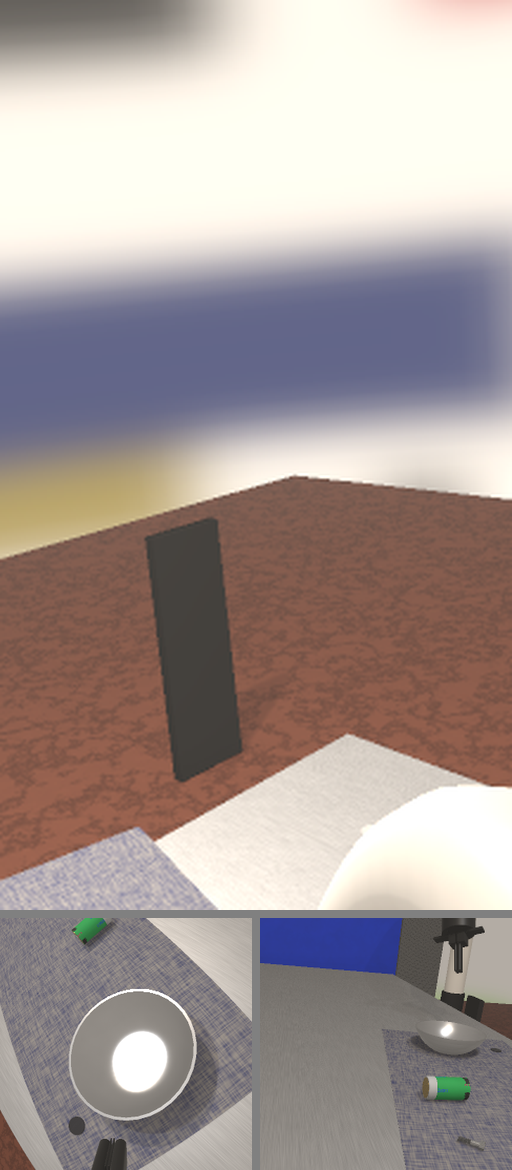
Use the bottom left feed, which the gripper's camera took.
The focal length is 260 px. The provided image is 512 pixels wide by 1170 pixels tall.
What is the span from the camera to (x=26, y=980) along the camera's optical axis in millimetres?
441

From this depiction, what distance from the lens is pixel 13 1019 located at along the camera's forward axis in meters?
0.421

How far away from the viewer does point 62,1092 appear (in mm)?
341

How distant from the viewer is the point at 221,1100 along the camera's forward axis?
0.867 feet

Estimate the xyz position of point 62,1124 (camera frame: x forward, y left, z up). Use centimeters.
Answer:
(32.6, 8.3, -10.5)

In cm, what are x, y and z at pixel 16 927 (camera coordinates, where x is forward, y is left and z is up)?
(52.1, 25.1, 26.1)

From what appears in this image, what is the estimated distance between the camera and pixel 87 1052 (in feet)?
1.039

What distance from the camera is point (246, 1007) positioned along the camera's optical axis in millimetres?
284

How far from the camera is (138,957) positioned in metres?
0.363

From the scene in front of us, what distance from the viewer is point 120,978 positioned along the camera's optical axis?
1.188 feet

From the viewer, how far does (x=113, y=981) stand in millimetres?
365

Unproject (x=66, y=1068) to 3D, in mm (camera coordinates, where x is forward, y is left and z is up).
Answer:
(350, 80, -33)
